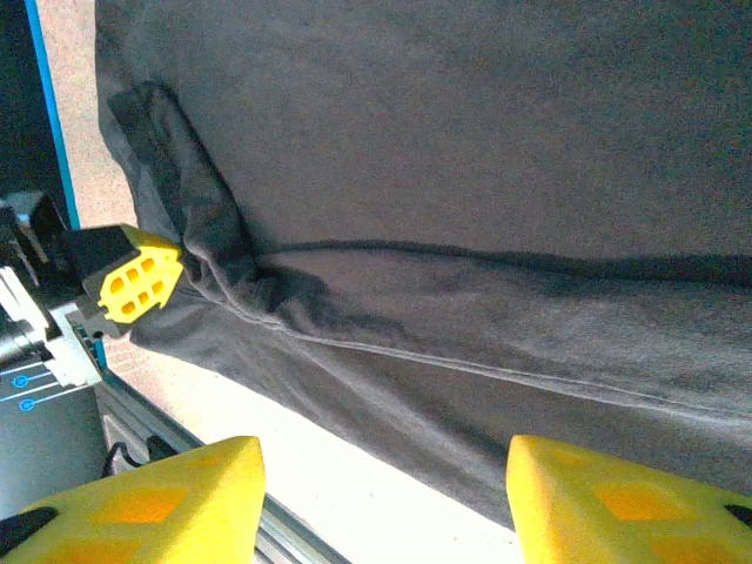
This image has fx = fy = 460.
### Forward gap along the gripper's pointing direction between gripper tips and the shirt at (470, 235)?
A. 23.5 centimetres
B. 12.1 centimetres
B.

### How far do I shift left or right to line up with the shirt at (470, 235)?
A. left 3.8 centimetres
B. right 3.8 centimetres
B.

